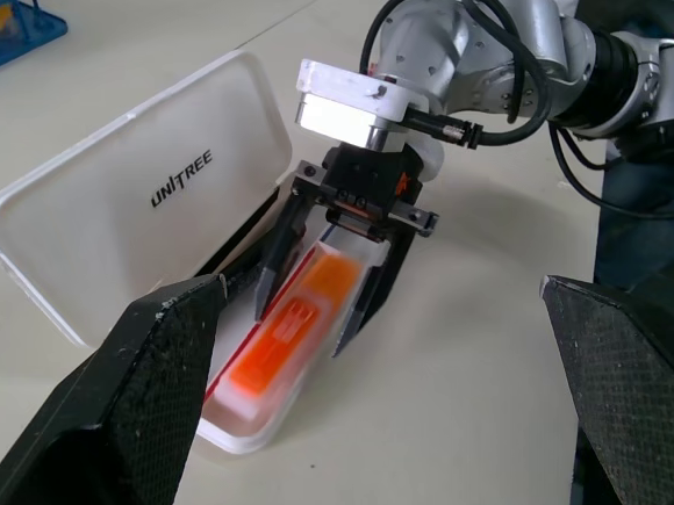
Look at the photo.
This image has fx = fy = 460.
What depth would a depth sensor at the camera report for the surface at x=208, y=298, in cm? approx. 9.1 cm
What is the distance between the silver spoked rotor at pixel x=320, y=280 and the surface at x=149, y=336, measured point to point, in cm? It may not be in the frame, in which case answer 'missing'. missing
